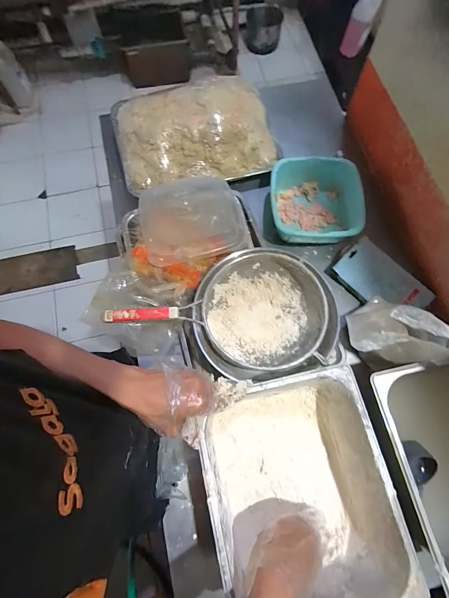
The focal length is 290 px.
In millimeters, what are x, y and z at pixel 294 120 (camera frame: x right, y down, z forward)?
(212, -530, 902)

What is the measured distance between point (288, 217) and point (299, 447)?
516 millimetres

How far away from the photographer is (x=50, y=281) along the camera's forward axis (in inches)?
64.40

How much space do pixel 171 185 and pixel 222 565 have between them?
0.688 meters

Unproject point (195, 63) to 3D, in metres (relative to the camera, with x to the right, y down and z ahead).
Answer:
(-0.215, -1.731, 2.269)

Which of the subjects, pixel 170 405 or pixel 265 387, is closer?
pixel 170 405

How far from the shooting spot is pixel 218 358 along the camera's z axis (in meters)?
0.556

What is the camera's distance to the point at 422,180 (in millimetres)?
637

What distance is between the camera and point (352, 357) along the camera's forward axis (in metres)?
0.618

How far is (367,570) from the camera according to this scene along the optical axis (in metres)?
0.424

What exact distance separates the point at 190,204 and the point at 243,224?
116 mm

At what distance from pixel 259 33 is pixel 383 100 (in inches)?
81.71

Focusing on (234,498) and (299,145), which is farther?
(299,145)

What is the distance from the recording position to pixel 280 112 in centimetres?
90.3

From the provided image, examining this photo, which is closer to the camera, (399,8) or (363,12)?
(399,8)

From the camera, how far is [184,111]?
2.191ft

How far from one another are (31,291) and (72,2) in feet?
5.618

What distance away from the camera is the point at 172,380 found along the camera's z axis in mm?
401

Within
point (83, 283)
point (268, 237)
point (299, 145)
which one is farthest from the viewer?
point (83, 283)

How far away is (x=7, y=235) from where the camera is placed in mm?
1876

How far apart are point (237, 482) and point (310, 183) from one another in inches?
26.61

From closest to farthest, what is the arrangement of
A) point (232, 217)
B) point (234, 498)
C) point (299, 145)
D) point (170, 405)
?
point (170, 405) < point (234, 498) < point (232, 217) < point (299, 145)

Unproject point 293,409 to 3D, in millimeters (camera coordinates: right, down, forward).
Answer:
(135, 219, 565)
